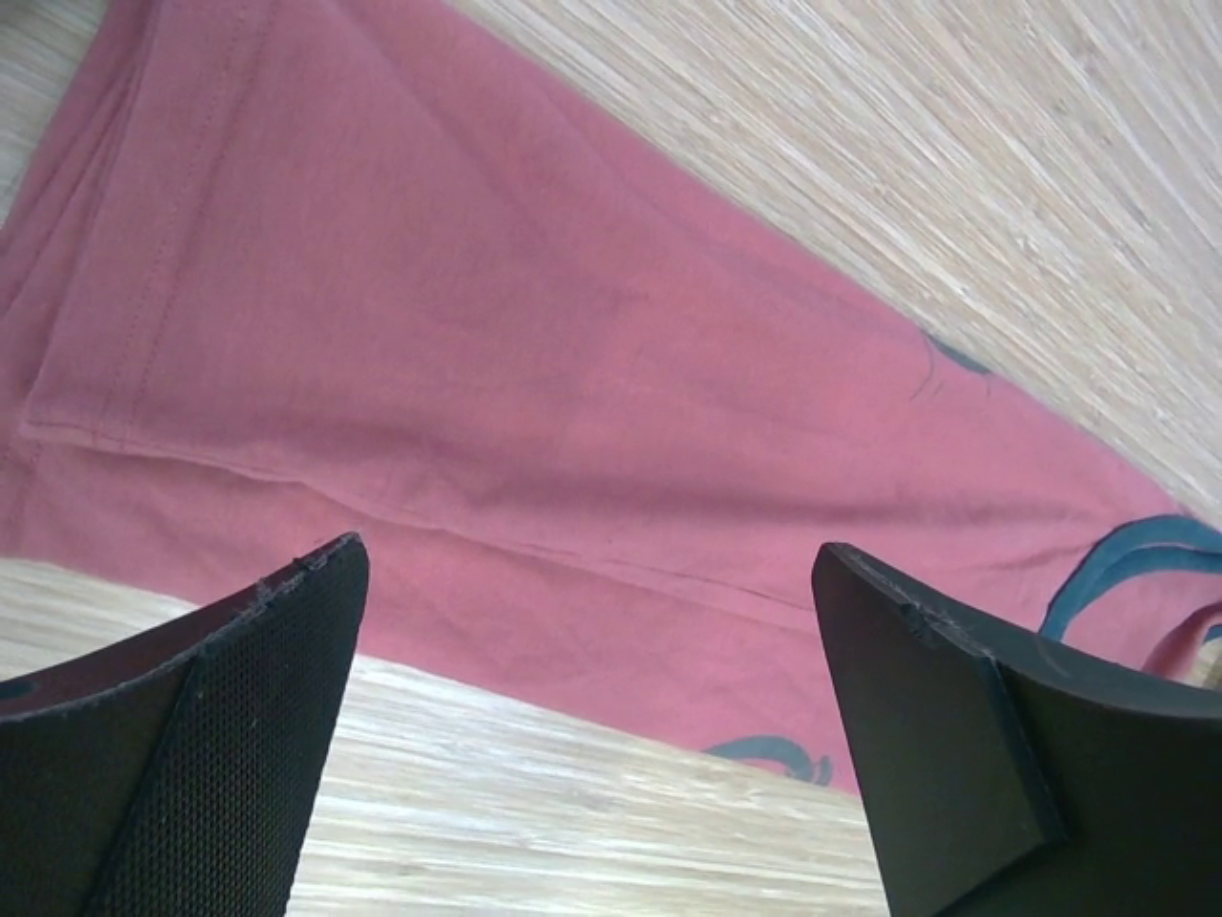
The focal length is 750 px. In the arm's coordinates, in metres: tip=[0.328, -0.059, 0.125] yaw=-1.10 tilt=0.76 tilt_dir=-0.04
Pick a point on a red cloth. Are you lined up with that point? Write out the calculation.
Red cloth: pixel (340, 276)
Going straight down, the gripper lands at: (454, 447)
Offset right in the picture ≈ -0.031 m
Offset up in the picture ≈ 0.055 m
Picture right, in the arm's axes = (cos(yaw), sin(yaw)) = (cos(-1.10), sin(-1.10)) = (0.454, -0.891)
Picture up, in the arm's axes = (-sin(yaw), cos(yaw)) = (0.891, 0.454)
Move = offset right * picture right + offset up * picture up = -0.031 * (0.454, -0.891) + 0.055 * (0.891, 0.454) = (0.035, 0.053) m
New position = tip + move = (0.328, -0.059) + (0.035, 0.053) = (0.363, -0.006) m
Distance to move = sqrt(0.035^2 + 0.053^2) = 0.064 m
Lined up (within 0.02 m)? 0.064 >= 0.02, so no
